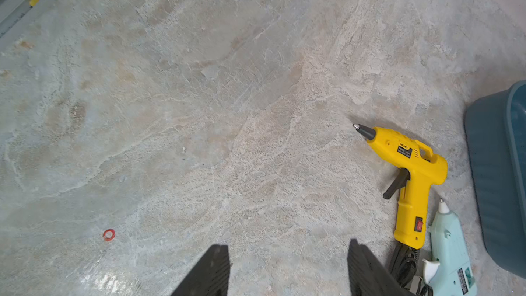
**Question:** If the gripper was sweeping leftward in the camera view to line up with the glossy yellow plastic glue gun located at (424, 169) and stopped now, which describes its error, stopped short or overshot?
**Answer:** Overshot

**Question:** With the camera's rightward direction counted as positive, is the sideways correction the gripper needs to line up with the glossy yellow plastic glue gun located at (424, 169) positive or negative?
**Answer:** Positive

